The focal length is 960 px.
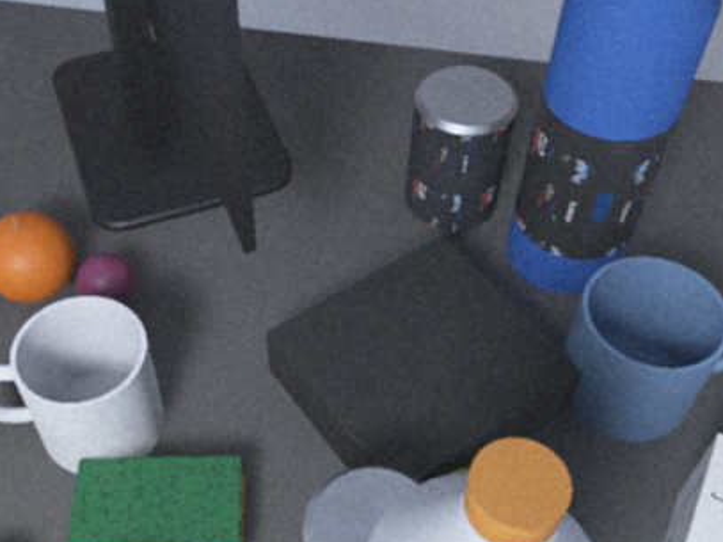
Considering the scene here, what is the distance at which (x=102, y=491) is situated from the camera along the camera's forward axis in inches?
22.82

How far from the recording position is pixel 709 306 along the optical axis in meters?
0.64

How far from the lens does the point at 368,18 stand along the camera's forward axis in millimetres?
2039

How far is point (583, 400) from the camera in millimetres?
647

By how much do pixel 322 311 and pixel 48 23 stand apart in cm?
46.9

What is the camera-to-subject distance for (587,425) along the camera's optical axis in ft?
2.16

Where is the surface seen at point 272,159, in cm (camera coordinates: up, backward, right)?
(9.3, -80.0, -7.4)

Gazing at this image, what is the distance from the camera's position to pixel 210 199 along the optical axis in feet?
2.52

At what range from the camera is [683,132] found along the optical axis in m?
0.85

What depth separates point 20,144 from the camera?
815mm

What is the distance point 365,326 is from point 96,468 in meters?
0.20

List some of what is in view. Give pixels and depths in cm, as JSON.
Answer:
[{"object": "can", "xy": [459, 146], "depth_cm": 69.3}, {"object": "mug", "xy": [79, 370], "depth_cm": 65.6}, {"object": "box", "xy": [420, 366], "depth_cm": 62.8}]

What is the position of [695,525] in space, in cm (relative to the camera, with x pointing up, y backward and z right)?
(-13.9, -53.3, 18.2)
